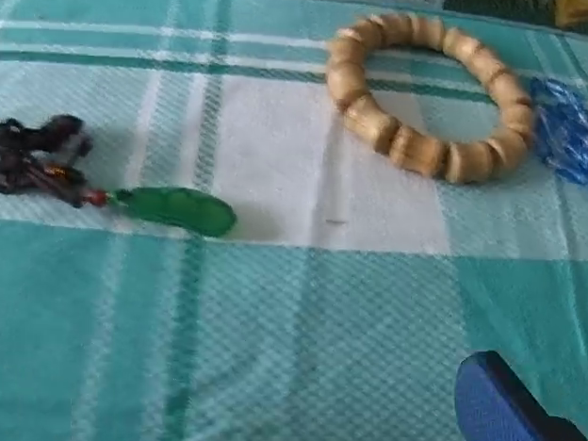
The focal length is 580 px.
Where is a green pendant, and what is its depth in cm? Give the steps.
Position in the image: (170, 205)
Endpoints: (113, 191), (234, 221)
Size in the image = √((234 − 113)² + (221 − 191)²) = 125 px
Real size ≈ 3.6 cm
Depth = focal length × real size / size in the image = 580 × 3.6 / 125 = 16.7 cm
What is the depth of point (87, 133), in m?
0.19
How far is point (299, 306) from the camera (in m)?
0.15
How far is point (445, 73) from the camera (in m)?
0.23
